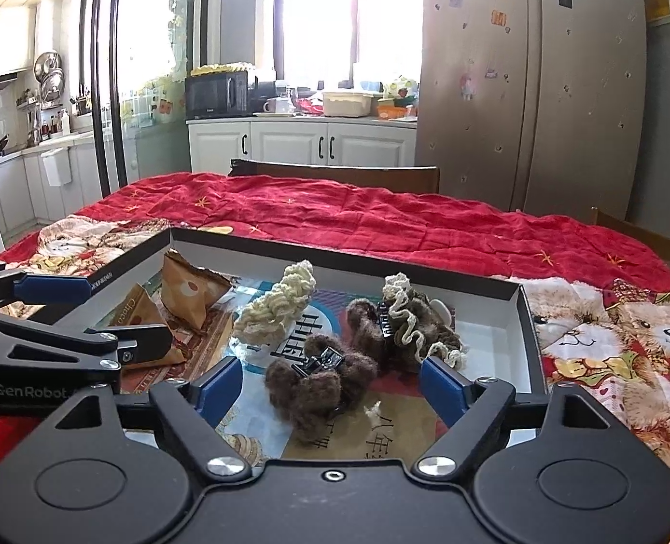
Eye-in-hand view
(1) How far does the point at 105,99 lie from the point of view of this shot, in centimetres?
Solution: 142.5 cm
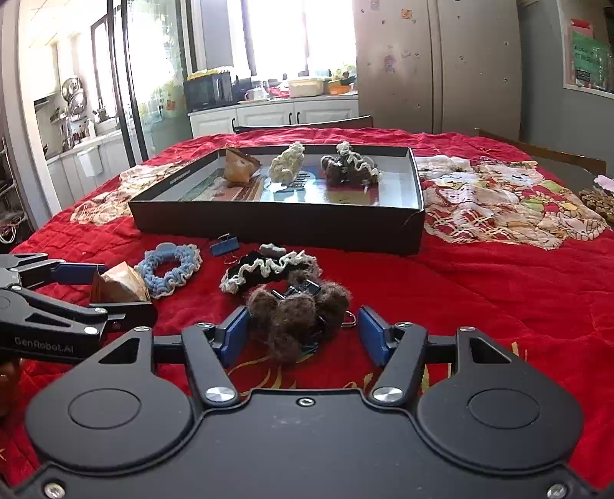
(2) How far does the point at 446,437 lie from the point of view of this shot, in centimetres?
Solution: 3.9 cm
